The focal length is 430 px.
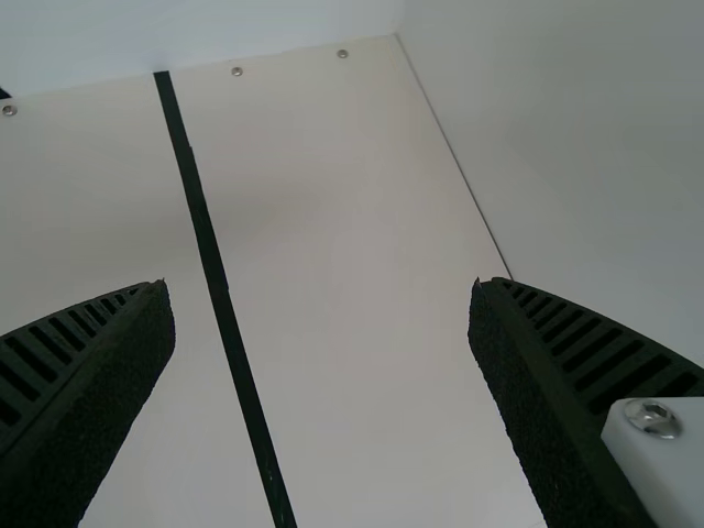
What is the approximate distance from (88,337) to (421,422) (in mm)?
386

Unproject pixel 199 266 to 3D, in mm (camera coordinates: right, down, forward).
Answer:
(-159, 3, 448)

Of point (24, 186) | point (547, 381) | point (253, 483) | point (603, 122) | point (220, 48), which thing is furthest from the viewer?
point (220, 48)

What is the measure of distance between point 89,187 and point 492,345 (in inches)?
19.30

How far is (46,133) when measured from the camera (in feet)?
1.561

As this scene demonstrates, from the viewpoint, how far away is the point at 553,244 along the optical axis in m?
0.423

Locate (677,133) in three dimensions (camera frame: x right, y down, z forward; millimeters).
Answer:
(217, -87, 286)

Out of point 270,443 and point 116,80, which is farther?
point 116,80

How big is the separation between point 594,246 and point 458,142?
0.718 feet

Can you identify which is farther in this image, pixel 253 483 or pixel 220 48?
pixel 220 48

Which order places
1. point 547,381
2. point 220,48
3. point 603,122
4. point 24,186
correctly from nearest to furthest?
point 547,381, point 603,122, point 24,186, point 220,48

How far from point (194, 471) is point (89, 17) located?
1.503 feet

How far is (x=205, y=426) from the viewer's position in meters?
0.398

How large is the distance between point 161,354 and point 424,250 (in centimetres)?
40.5

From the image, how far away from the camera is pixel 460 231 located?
0.505m

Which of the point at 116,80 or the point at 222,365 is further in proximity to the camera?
the point at 116,80

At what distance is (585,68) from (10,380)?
1.304 feet

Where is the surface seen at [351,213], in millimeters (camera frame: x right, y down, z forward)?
(-2, -56, 493)

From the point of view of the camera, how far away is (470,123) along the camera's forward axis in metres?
0.496

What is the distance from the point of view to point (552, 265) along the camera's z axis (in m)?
0.432

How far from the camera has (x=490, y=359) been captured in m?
0.102

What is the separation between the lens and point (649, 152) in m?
0.307

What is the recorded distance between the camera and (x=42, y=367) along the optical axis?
0.259 feet
